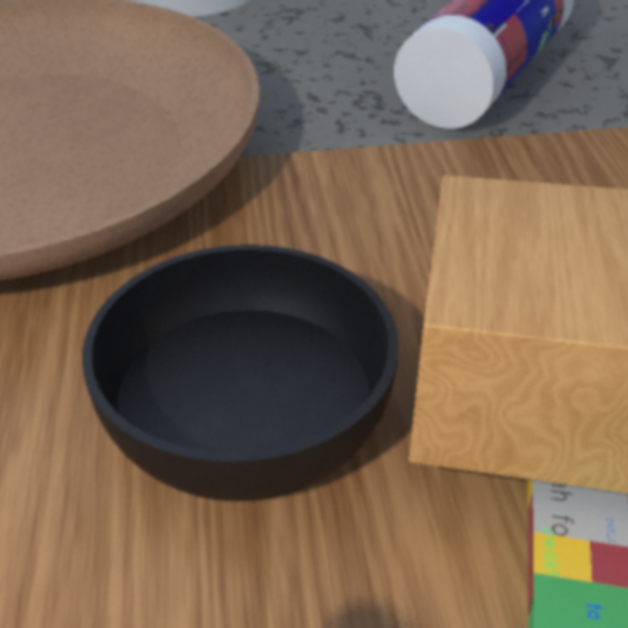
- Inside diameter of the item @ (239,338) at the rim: 94 mm
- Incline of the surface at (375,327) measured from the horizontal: 84°
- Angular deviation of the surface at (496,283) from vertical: 80°
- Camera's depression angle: 41°
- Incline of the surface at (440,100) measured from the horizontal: 90°
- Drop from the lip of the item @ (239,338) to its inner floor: 24 mm
